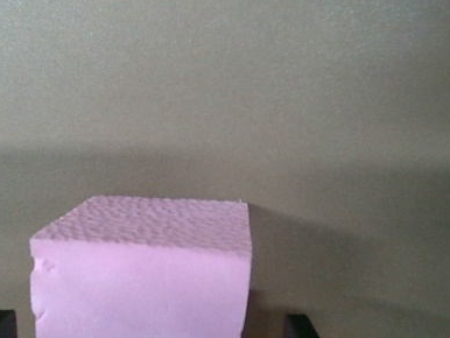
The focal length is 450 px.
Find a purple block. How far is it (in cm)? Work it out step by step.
Position in the image: (141, 277)
Edges: (36, 318), (244, 318)
Size in the image = 244 − 36 = 208 px
True size ≈ 5.6 cm
Distance from the camera = focal length × true size ÷ size in the image = 450 × 5.6 ÷ 208 = 12.1 cm
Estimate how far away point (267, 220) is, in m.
0.170
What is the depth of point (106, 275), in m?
0.119
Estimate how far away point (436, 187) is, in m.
0.161
